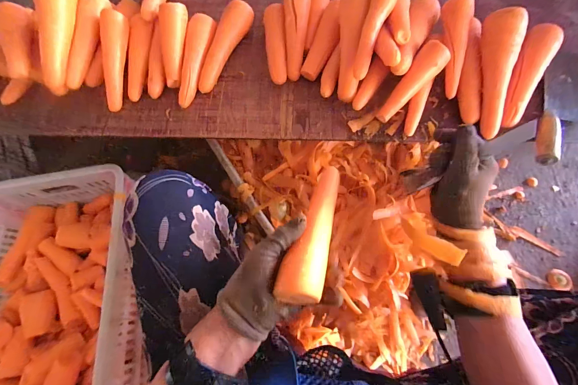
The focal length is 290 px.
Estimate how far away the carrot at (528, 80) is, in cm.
50.2
